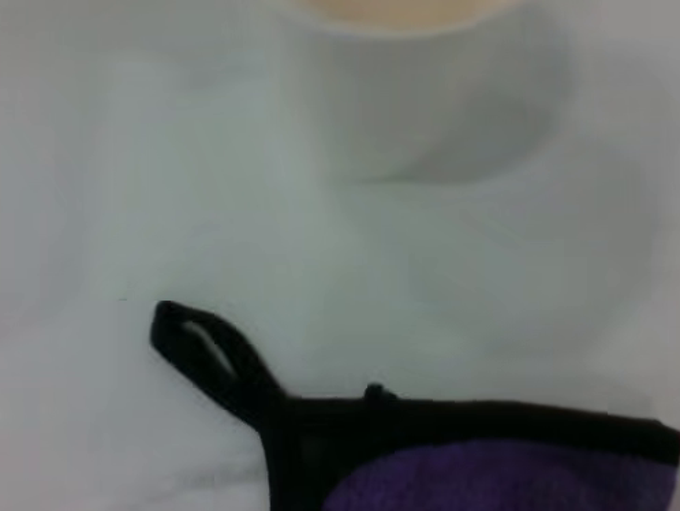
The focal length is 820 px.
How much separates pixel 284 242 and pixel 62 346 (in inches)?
3.43

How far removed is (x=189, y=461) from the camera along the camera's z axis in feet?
0.914

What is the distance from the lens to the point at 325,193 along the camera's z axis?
293mm

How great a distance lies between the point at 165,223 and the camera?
0.298m

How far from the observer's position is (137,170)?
30.5 centimetres

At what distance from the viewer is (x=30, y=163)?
1.007 ft

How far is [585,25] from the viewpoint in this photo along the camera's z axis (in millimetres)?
299

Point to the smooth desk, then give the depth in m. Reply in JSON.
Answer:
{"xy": [2, 429], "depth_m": 0.283}

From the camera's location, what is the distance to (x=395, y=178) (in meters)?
0.292

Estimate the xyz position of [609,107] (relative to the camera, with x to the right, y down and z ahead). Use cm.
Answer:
(9.3, -5.1, 29.3)

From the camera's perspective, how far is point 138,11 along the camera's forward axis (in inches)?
12.59

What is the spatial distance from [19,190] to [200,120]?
7.1 centimetres

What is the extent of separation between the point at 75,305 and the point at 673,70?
0.738 ft

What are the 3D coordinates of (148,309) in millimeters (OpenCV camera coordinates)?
(-68, 19, 291)

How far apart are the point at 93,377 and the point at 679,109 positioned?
22.2 cm
